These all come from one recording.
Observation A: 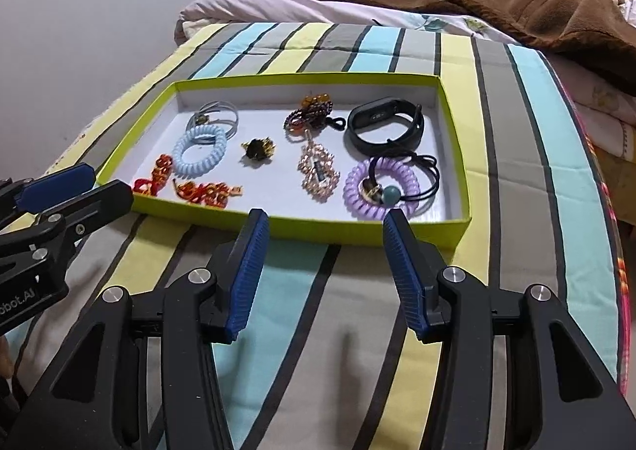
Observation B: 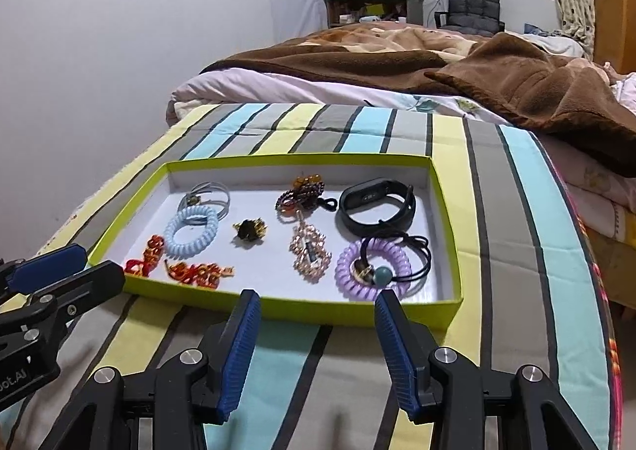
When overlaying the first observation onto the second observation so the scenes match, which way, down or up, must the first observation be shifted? down
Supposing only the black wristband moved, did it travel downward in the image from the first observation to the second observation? yes
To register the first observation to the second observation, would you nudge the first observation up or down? down
